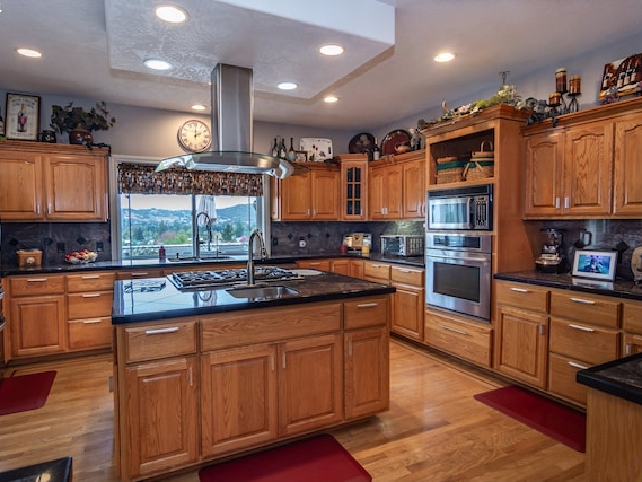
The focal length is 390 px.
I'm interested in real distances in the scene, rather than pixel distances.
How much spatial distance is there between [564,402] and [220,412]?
2455mm

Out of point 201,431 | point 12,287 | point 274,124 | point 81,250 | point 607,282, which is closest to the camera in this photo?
point 201,431

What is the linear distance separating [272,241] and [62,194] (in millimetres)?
2494

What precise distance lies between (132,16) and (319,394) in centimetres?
236

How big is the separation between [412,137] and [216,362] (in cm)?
368

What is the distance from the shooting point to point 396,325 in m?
4.52

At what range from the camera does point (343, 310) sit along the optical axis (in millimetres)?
2430

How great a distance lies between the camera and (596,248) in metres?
3.20

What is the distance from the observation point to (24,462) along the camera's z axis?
219 centimetres

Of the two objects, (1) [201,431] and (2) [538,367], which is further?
(2) [538,367]

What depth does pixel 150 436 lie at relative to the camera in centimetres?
194

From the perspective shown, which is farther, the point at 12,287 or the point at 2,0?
the point at 12,287

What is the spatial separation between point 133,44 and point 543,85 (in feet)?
11.1

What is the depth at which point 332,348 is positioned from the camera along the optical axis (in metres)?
2.40

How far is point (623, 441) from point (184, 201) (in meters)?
4.74

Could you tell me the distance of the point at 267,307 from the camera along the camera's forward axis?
218 centimetres

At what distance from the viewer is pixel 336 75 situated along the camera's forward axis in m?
2.89

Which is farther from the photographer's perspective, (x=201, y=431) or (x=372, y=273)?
(x=372, y=273)

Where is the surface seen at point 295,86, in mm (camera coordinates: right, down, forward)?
(-211, -1242, 3134)

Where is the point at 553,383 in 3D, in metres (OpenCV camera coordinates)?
(1.71, 1.05, 2.93)

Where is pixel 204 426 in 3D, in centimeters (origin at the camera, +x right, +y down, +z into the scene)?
(-62, 99, 207)

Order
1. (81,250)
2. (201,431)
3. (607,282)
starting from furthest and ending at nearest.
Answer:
(81,250) > (607,282) > (201,431)

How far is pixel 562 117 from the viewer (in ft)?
10.2
